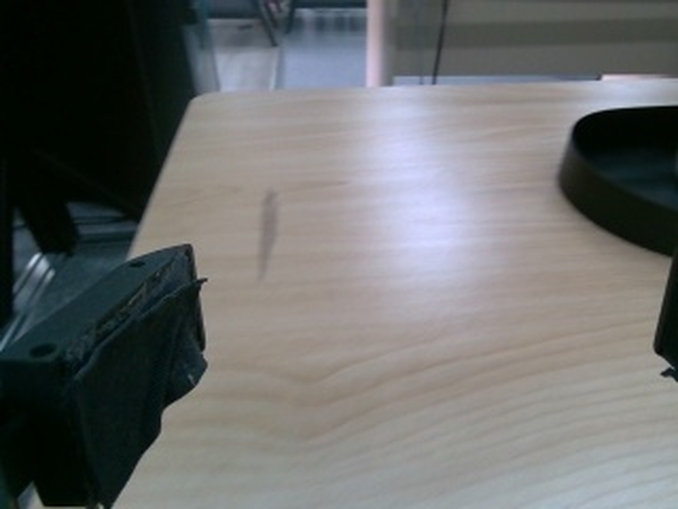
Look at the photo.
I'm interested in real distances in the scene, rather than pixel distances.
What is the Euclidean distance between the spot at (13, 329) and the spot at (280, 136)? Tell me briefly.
The spot at (13, 329) and the spot at (280, 136) are 1.087m apart.
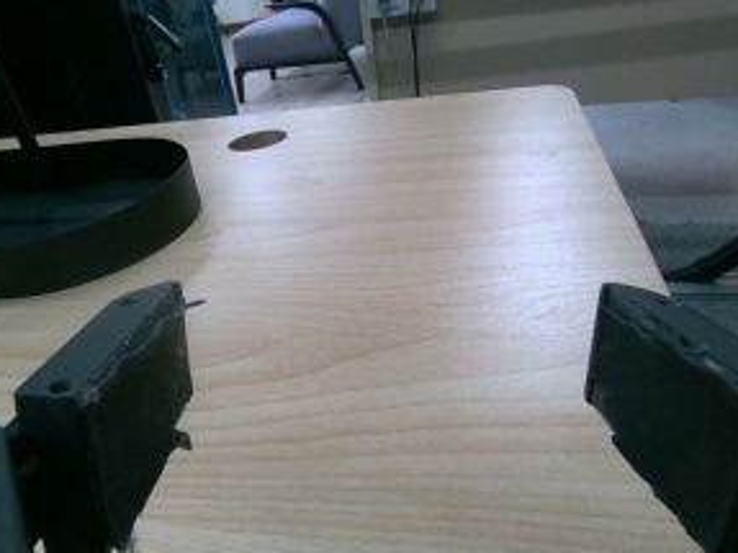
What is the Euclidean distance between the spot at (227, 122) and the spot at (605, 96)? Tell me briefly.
The spot at (227, 122) and the spot at (605, 96) are 1.200m apart.
